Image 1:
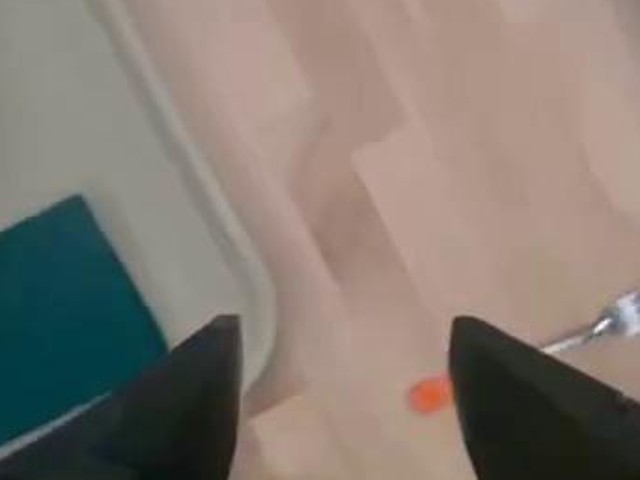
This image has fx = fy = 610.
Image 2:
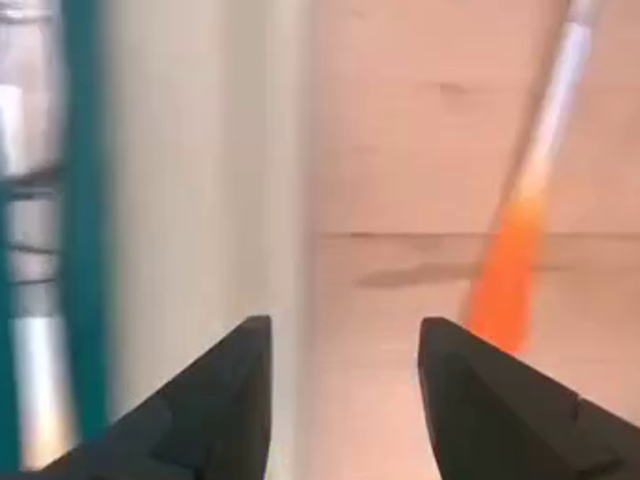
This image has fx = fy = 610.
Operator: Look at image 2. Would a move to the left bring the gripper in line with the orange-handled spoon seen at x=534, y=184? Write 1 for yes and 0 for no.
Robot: 0
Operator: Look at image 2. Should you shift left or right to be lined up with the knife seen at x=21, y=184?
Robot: left
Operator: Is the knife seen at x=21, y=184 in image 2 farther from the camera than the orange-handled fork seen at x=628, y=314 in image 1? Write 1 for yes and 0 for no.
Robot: 0
